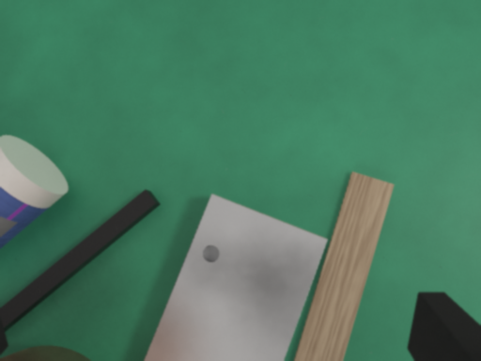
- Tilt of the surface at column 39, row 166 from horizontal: 90 degrees
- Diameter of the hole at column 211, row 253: 0.011 meters
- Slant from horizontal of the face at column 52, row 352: 86 degrees
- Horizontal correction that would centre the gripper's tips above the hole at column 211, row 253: 0.025 meters
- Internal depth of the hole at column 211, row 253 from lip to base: 0.010 meters
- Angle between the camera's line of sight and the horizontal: 80 degrees
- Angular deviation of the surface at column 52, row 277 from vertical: 90 degrees
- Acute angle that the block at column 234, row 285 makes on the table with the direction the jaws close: 68 degrees
